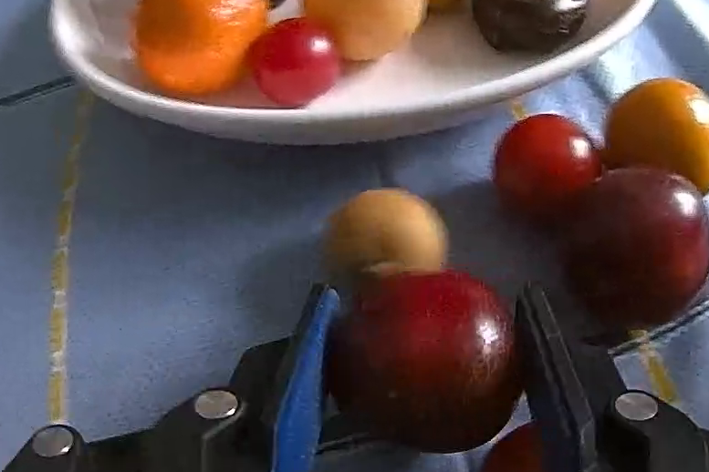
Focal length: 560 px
- object width the dark red plum: 1.4 in.
- closer to camera (the dark red plum vs the plate): The dark red plum.
- distance the plate at (x=353, y=110) to the dark red plum at (x=425, y=357): 2.5 in.
